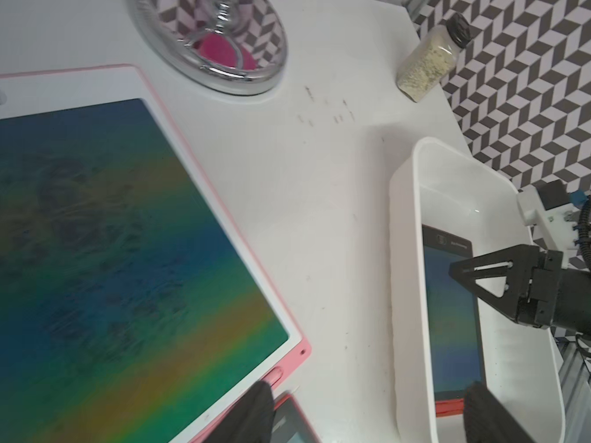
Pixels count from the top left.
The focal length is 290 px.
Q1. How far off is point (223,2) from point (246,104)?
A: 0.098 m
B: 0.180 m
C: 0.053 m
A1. A

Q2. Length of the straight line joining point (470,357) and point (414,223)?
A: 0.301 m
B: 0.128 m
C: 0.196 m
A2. C

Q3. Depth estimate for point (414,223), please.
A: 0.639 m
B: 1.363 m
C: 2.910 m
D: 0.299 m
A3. D

